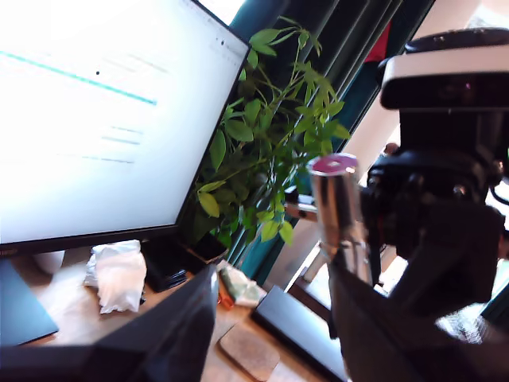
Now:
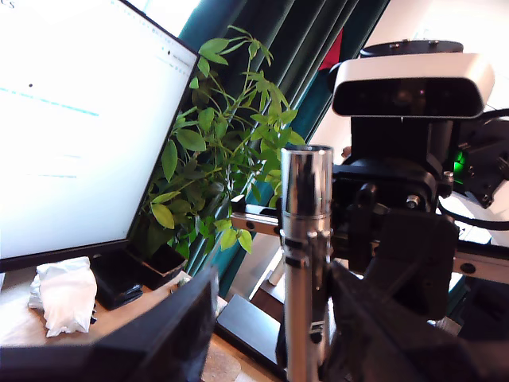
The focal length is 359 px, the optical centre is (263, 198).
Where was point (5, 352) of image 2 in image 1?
on the gripper
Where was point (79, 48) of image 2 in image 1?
[141, 37]
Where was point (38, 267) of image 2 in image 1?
[94, 248]
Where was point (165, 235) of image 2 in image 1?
[209, 223]
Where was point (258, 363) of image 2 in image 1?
[296, 354]
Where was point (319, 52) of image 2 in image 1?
[366, 45]
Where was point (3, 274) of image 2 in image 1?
[63, 252]
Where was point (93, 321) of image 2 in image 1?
[142, 301]
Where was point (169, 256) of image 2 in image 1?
[212, 245]
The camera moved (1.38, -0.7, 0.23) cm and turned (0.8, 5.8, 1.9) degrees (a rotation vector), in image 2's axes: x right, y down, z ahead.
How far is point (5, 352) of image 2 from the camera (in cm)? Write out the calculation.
In image 1: it moves with the camera, so can't triangulate
Depth by eye ≈ 5.8 cm
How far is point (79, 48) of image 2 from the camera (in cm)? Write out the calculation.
In image 1: (141, 37)
Lens distortion: small
Without the rotation = (141, 37) rotated by (-0.8, -5.8, -1.9) degrees = (94, 41)
Parallax in x = 94 − 79 = 15 px
Pixels from centre = 94 − 263 = -169 px
Depth = (focal length × move right − pixels from centre × move ahead) / parallax = (359 × 1.38 − (-169) × 0.23) / 15 = (495.42 − (-38.87)) / 15 = 534.29 / 15 = 35.6 cm
